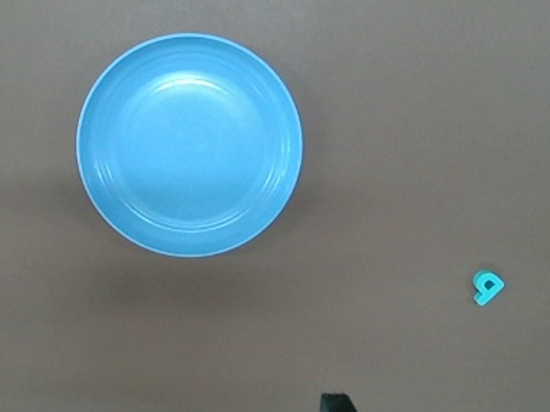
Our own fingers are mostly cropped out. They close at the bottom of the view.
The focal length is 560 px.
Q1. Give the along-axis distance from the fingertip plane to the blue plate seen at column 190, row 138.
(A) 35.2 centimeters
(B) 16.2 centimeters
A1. (A) 35.2 centimeters

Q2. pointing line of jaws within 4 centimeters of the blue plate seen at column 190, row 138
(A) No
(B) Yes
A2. (A) No

